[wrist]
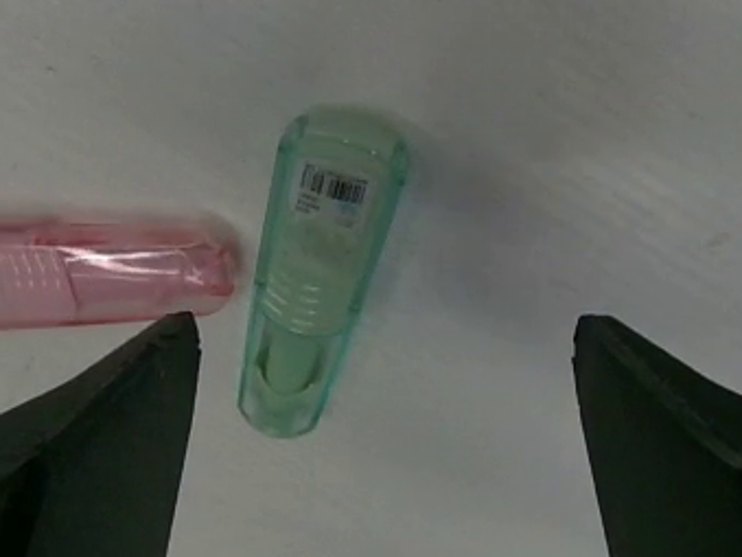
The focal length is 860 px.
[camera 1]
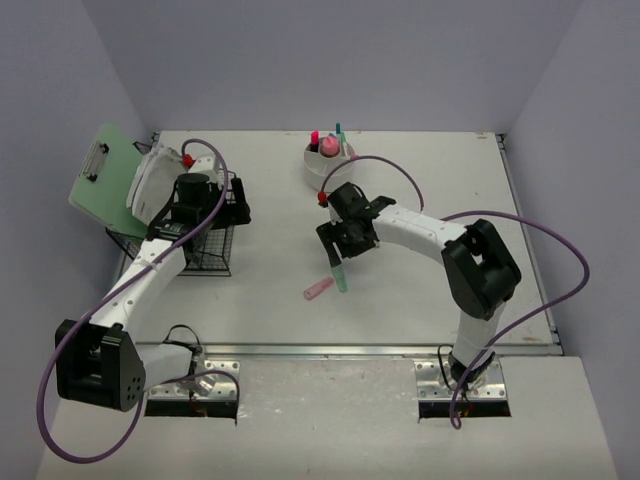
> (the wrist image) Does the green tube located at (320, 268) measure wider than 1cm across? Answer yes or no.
Yes.
